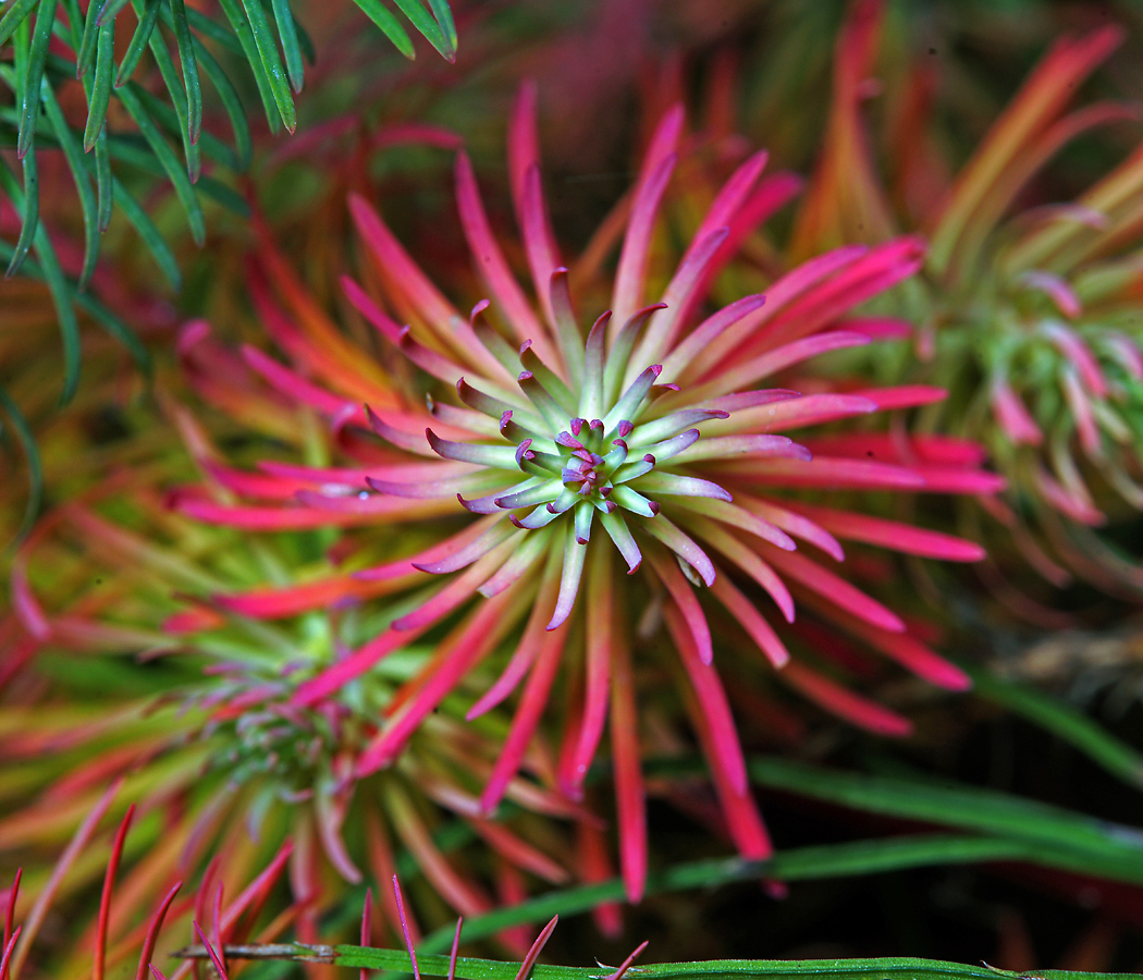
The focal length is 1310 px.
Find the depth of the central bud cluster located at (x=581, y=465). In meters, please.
Depth: 0.074 m.

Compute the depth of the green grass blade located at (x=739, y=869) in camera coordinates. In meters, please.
Its depth is about 0.093 m.

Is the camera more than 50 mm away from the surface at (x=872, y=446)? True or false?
true

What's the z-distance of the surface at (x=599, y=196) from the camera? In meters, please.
0.125 m, roughly.

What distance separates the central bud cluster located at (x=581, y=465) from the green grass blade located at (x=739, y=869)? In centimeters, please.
I'd say 3.6 cm.

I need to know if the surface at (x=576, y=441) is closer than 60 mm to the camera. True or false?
false

